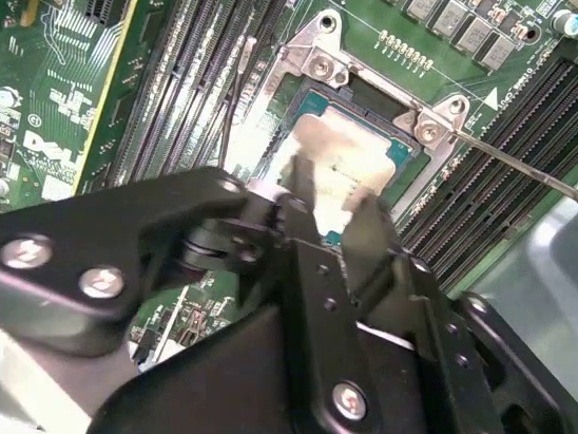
Operator: What is the true 3D distance from point (142, 2) to point (213, 314) in inches?
Robot: 5.9 in
Operator: Along the optical axis, what's the offset from point (340, 351) to point (338, 71) in inches?
Robot: 3.0 in
Operator: Judging from the image, how far is point (329, 91) from point (130, 120) in inches?
Robot: 3.0 in
Operator: What margin of depth does point (213, 314) have over point (130, 120) in inches?
Robot: 2.2 in
Operator: Is point (269, 419) or point (329, 91) the nearer one?
Robot: Point (269, 419)
